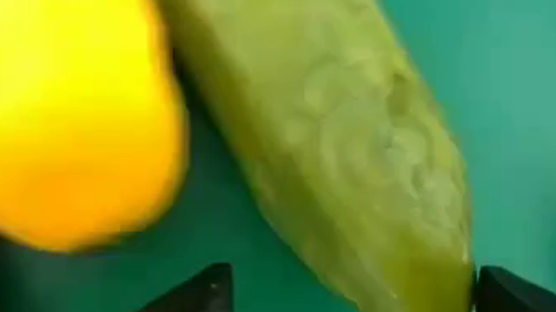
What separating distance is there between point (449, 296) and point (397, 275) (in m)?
0.01

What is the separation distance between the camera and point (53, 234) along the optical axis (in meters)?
0.09

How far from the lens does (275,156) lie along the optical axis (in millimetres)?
98

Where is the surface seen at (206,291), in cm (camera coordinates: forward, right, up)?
(8.8, -1.2, -2.3)

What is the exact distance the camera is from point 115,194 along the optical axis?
0.296 feet

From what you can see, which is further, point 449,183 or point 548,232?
point 548,232

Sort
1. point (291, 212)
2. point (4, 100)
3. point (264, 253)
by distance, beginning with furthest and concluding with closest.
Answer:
point (264, 253), point (291, 212), point (4, 100)

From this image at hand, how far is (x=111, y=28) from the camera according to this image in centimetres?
8.2

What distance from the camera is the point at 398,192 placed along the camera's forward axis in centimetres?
9.3

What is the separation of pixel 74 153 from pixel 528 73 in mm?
135

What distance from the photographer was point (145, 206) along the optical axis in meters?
0.09

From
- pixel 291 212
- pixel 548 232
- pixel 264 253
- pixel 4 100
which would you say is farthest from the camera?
pixel 548 232

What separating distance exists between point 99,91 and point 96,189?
0.02 metres

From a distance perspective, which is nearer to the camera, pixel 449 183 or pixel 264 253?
pixel 449 183

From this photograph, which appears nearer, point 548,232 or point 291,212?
point 291,212

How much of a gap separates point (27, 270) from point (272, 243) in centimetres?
5.6

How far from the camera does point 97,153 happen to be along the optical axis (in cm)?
8.6

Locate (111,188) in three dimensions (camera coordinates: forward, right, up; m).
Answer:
(0.089, -0.027, -0.005)

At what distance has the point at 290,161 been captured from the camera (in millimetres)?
96

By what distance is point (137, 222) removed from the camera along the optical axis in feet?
0.32

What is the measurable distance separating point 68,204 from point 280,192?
0.124ft

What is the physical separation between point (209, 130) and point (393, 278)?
62 millimetres

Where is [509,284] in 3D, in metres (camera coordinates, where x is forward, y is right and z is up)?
(0.090, 0.040, -0.023)
